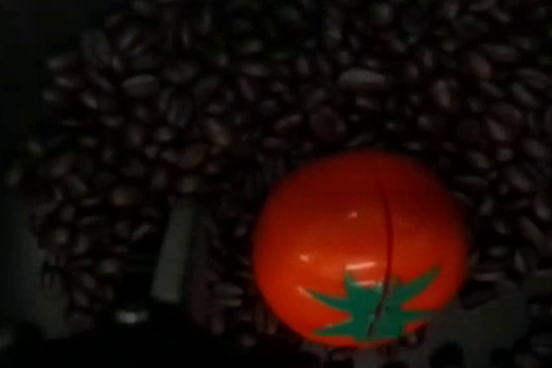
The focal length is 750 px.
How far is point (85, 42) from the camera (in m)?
0.218
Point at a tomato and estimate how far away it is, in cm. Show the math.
Position in the image: (360, 235)
Opposite edges: (256, 283), (459, 212)
Size in pixels = √((459 - 256)² + (283 - 212)²) = 215 px
True size ≈ 6.0 cm
Depth = focal length · true size / size in pixels = 750 · 6.0 / 215 = 20.9 cm
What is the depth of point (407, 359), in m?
0.243
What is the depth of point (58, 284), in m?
0.246
